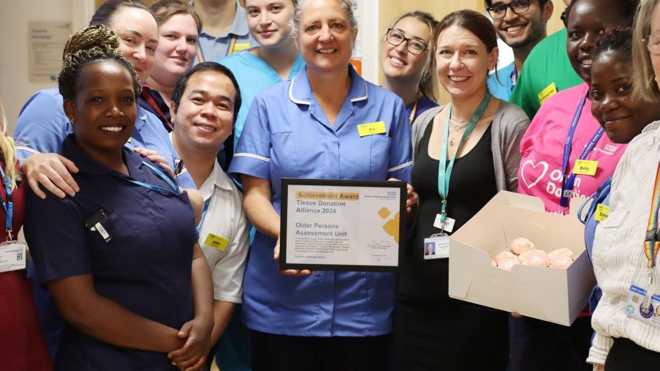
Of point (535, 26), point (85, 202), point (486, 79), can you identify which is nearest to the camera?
point (85, 202)

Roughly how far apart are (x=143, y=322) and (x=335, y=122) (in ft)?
2.81

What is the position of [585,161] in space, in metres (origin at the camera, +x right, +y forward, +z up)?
(0.63, 2.09, 0.06)

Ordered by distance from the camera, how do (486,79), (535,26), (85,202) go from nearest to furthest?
(85,202) < (486,79) < (535,26)

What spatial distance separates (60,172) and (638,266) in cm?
127

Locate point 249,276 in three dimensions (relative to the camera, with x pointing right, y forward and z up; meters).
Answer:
(-0.24, 2.65, -0.28)

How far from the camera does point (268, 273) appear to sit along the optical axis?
2.59 m

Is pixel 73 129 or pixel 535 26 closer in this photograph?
pixel 73 129

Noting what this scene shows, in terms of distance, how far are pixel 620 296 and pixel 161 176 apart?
1168 mm

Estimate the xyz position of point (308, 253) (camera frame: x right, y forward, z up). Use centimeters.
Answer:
(-6, 238, -19)

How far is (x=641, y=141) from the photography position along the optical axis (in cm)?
169

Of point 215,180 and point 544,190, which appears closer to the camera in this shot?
point 544,190

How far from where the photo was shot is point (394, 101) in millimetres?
2651

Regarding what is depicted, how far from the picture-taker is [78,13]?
5.26 metres

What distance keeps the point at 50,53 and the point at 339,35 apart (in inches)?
127

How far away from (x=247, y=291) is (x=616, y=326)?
1325 millimetres

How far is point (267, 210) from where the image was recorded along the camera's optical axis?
2.54 meters

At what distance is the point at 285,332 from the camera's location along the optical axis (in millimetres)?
2537

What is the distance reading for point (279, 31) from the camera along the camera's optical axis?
10.3 ft

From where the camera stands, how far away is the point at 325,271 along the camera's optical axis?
8.09 feet

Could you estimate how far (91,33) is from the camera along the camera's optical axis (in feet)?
7.06

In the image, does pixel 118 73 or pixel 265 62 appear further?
pixel 265 62

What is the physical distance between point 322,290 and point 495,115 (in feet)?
2.35
